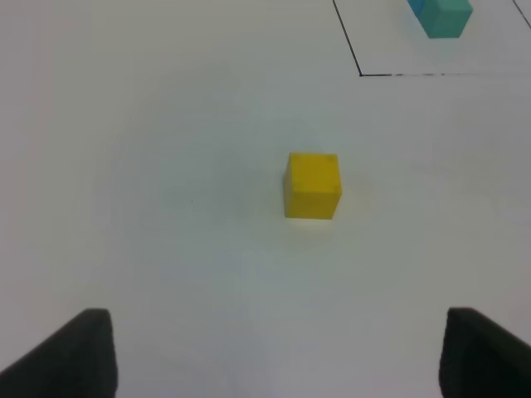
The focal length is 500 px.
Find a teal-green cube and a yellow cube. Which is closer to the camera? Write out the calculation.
Teal-green cube: pixel (443, 18), depth ~ 57.7 cm
Yellow cube: pixel (312, 180), depth ~ 39.0 cm
Compare the depths: 39.0 < 57.7
Closer to the camera: yellow cube
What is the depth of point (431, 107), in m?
0.52
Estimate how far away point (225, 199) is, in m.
0.43
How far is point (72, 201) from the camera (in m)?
0.41
